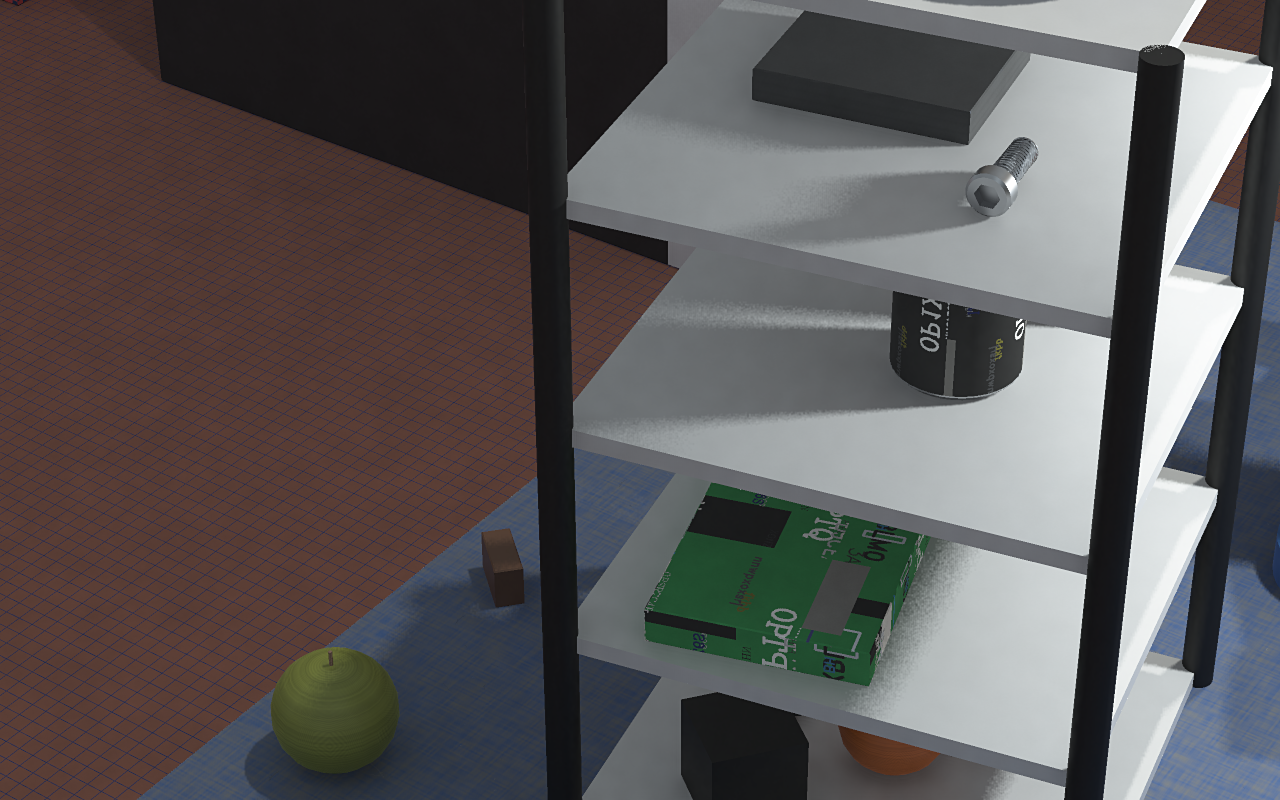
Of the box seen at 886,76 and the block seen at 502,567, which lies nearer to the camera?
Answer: the box
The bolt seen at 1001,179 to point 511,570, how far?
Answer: 0.57 metres
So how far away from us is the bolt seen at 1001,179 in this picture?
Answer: 1.48 metres
